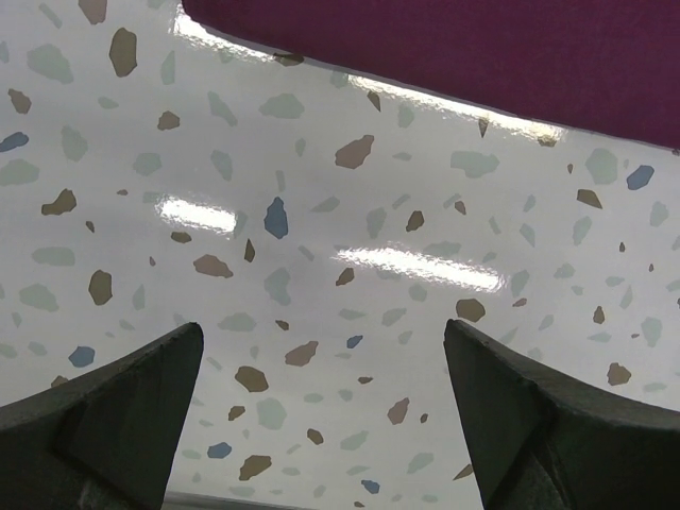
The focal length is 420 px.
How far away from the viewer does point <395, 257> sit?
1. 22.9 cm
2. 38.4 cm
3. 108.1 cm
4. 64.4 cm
1.

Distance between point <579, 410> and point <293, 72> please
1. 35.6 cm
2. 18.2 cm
2.

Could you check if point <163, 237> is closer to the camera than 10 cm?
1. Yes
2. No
2.

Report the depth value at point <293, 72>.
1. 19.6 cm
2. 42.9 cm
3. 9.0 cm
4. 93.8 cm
1.

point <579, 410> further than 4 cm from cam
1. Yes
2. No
1.

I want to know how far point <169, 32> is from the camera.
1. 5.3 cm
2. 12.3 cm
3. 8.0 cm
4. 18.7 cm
4.

